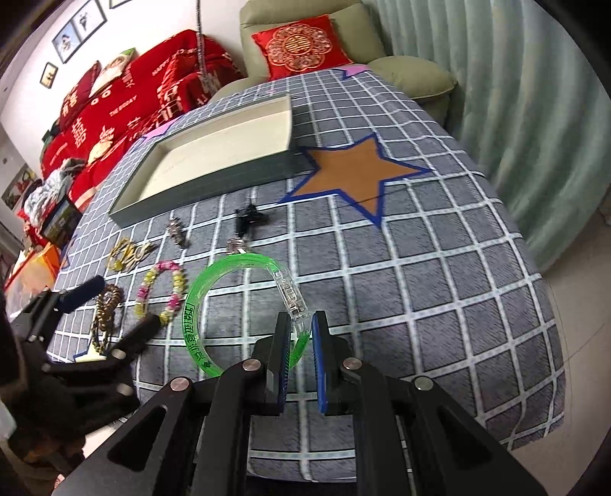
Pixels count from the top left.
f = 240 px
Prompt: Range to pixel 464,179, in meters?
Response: 0.192 meters from the camera.

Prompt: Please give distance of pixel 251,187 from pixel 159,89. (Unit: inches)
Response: It's about 66.8 inches.

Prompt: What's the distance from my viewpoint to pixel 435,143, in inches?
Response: The depth is 9.2 inches.

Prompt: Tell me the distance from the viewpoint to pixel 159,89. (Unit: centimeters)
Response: 110.4 centimeters, roughly.

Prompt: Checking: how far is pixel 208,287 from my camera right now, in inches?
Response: About 5.5 inches.

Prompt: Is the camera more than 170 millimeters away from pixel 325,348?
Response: no

